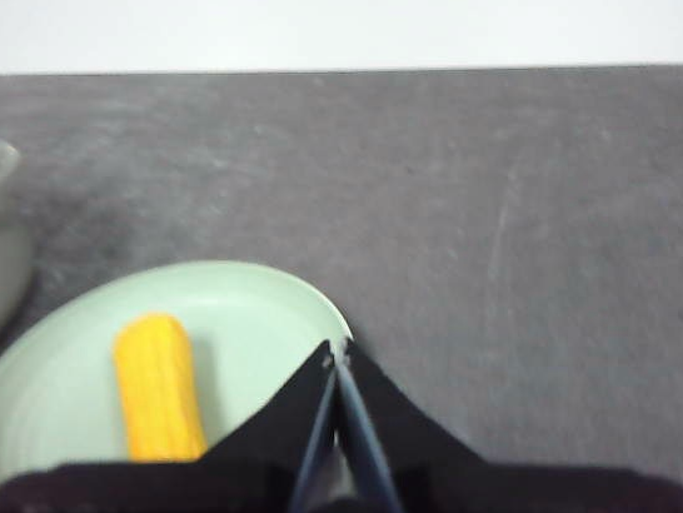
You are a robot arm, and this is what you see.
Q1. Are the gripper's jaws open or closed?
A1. Closed, tips together.

Q2. Tell me whether the point at x=360, y=202 is closer to the camera than the point at x=272, y=104.
A2. yes

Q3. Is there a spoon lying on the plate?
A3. No, there's no spoon.

Q4. What is the depth value of the point at x=538, y=423?
A4. about 29cm

Q5. The corn at x=159, y=384 vs the point at x=503, y=33: is the first one nearer the camera?
A5. yes

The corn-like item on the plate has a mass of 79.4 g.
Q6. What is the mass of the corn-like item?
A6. Its mass is 79.4 g.

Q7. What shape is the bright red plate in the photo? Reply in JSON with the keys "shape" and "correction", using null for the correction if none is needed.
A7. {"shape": "round", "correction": "The plate is pale green, not bright red."}

